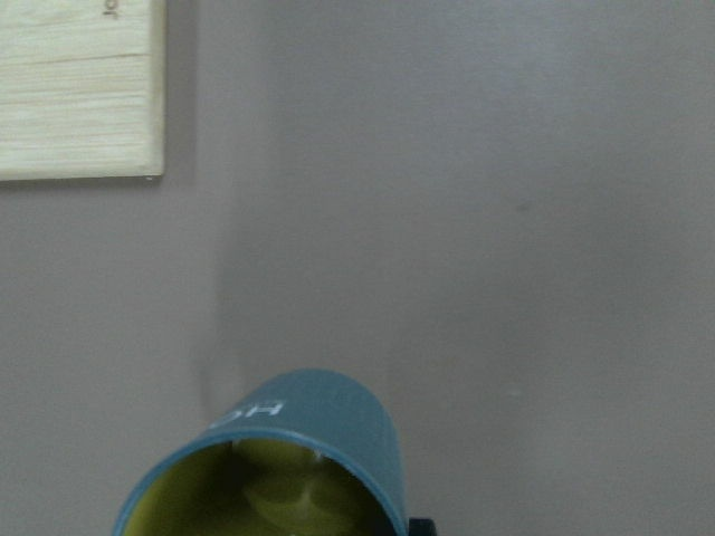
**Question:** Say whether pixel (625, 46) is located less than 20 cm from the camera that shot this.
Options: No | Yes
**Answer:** No

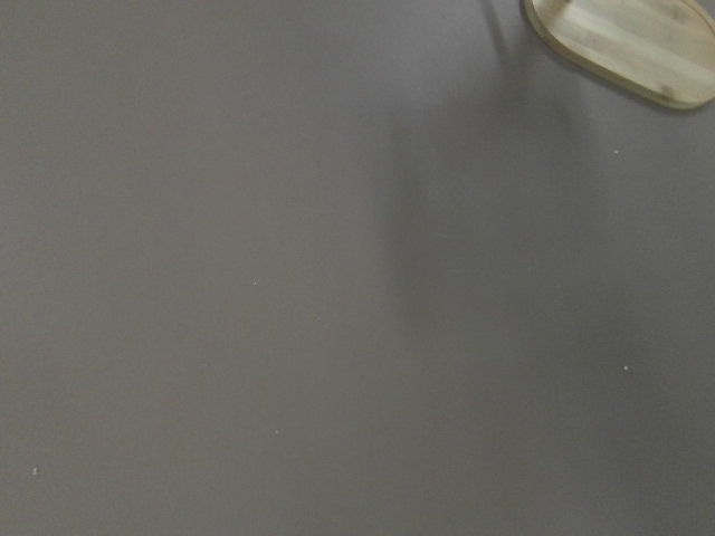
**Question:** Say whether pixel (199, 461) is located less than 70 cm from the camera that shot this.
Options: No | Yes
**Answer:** Yes

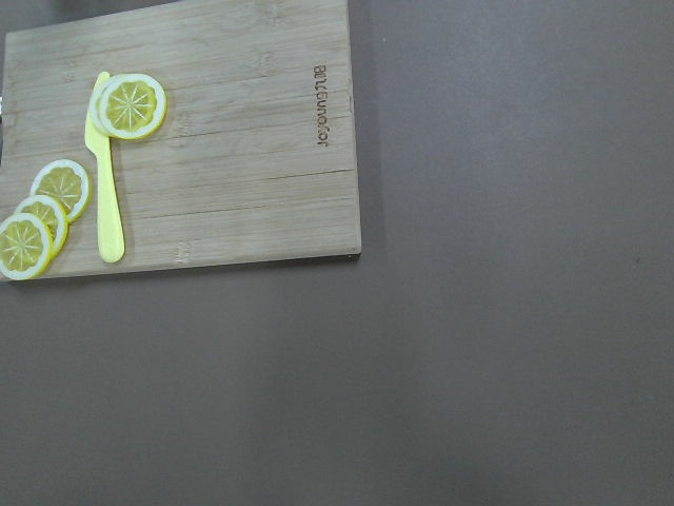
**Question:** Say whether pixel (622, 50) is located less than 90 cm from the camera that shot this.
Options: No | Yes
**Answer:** Yes

